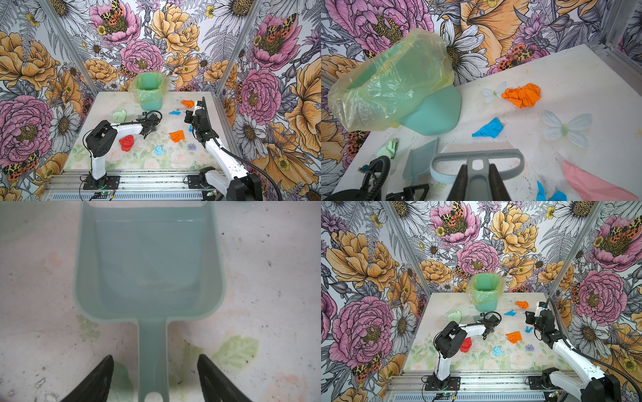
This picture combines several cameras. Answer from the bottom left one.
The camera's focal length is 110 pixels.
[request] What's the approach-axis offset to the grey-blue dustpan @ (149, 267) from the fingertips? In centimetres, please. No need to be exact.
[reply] 5 centimetres or so.
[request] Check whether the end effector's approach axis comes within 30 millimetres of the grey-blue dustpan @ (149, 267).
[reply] No
